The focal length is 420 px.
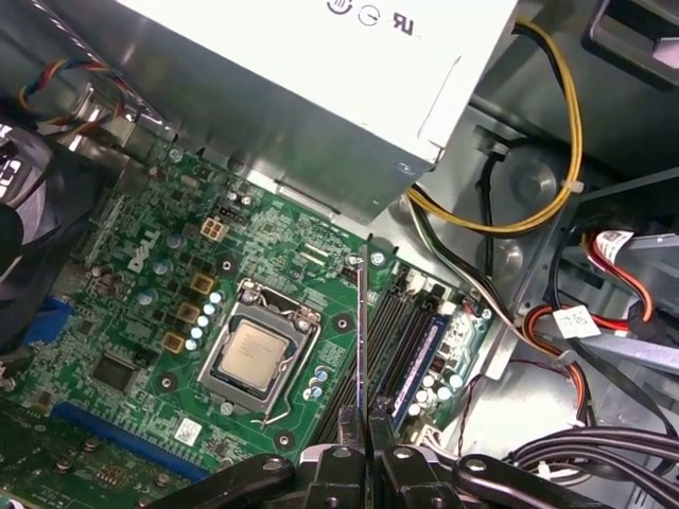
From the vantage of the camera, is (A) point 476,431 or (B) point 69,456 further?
(A) point 476,431

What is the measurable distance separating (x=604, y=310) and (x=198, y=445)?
0.259m

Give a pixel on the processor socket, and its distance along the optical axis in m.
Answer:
(254, 356), 0.238 m

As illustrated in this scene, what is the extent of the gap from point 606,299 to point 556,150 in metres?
0.099

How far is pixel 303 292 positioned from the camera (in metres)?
0.247

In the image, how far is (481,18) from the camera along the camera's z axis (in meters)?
0.108

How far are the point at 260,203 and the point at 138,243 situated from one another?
7.4cm

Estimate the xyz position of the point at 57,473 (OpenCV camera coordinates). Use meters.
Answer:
(-0.126, 0.096, 0.186)

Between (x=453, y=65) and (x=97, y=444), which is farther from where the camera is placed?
(x=97, y=444)

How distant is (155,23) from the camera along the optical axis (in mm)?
107

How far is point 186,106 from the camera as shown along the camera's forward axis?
182 mm

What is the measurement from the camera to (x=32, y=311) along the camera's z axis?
0.185 metres

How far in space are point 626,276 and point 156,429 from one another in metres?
0.256

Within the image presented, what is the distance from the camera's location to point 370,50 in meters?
0.107

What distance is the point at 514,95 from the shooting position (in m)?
0.235

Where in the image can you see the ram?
[361,329]

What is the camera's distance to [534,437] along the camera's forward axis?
0.267 metres

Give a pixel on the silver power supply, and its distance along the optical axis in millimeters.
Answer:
(317, 86), 107 millimeters

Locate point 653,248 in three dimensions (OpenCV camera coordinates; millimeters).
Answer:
(140, -5, 185)

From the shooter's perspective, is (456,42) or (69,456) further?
(69,456)
